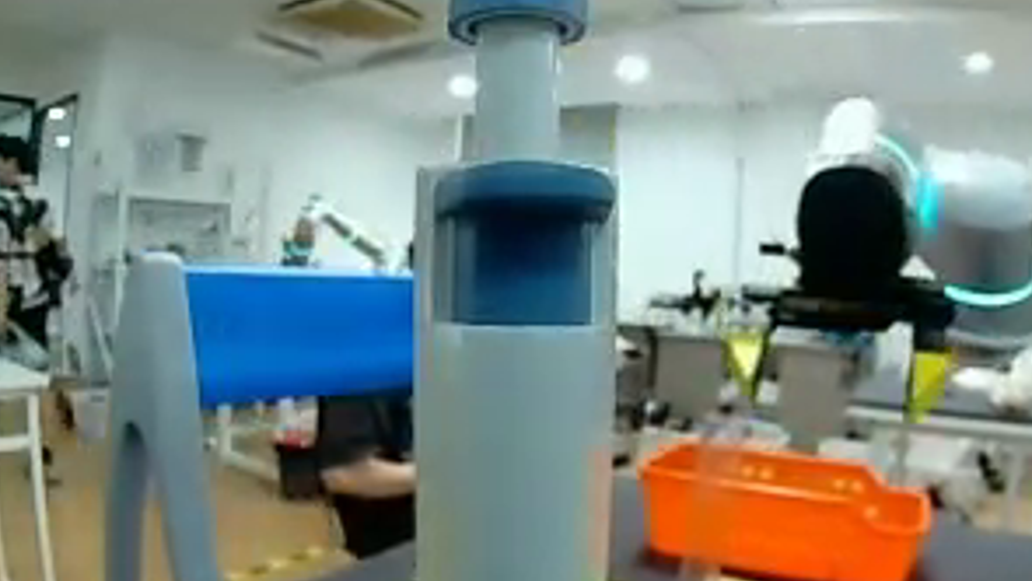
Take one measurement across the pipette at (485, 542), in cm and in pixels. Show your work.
Actual size ≈ 2.3 cm
Opposite edges: (418, 542), (606, 542)
Apparent size = 606 - 418 = 188 px
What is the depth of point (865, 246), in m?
0.409
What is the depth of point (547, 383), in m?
0.080
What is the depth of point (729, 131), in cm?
541.4
